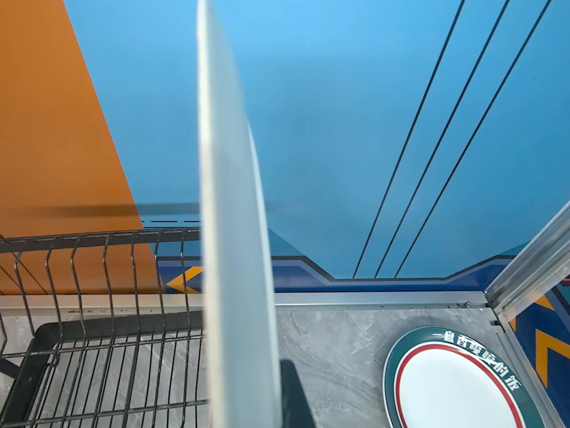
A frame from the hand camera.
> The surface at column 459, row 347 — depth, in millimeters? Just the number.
491
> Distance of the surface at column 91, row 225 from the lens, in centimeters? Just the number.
41.3
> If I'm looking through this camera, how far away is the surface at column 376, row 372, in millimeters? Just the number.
473
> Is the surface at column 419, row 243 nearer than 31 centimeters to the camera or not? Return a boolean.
False
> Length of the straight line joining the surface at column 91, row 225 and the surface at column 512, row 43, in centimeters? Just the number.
51.1
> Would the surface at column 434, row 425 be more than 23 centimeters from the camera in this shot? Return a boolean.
True
